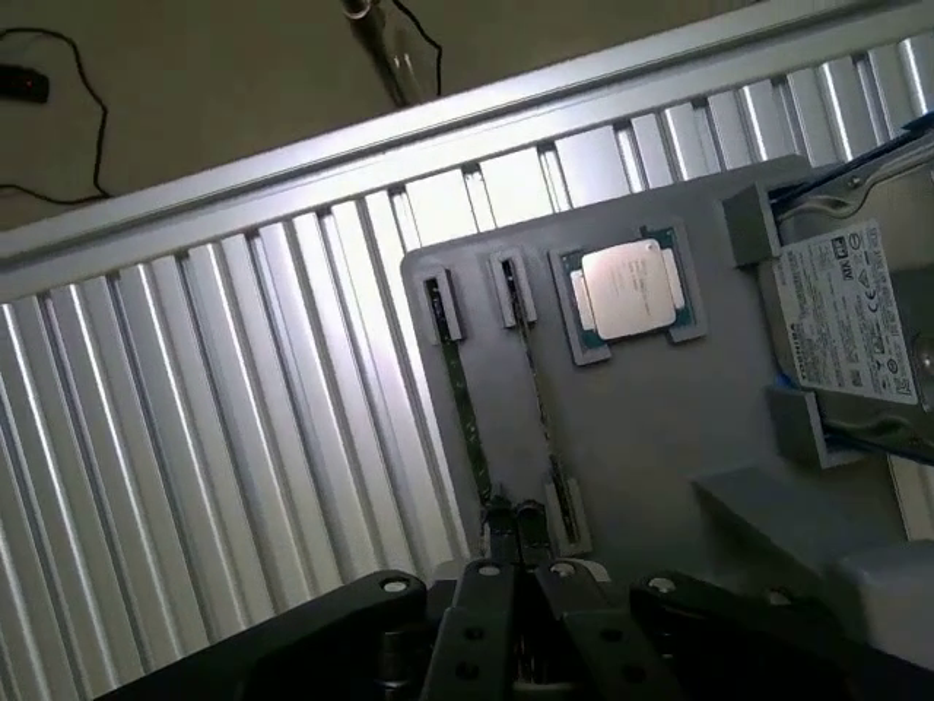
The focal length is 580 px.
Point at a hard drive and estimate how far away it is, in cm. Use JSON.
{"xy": [854, 313], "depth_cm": 20.1}
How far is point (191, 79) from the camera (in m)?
1.209
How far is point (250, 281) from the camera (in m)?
0.302
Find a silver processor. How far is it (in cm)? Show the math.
Pixel: (631, 286)
Endpoints: (577, 302), (678, 278)
Span in pixels = √((678 − 577)² + (302 − 278)²) = 104 px
True span ≈ 4.8 cm
Distance from the camera = focal length × true span ÷ span in pixels = 580 × 4.8 ÷ 104 = 26.8 cm
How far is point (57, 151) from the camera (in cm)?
122.5
